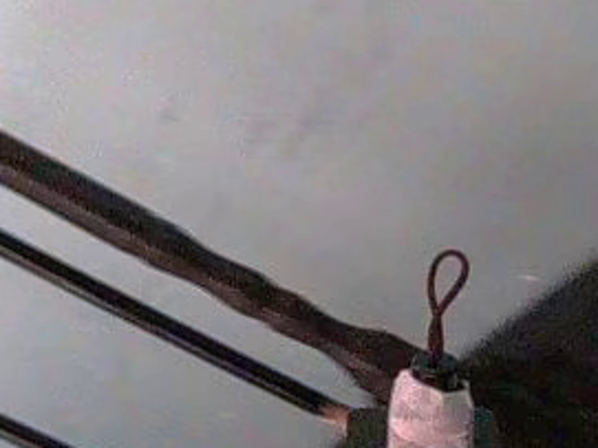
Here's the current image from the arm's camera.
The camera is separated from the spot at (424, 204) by 445 mm.
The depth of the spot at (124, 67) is 426 mm.
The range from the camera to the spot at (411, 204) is 448 mm.
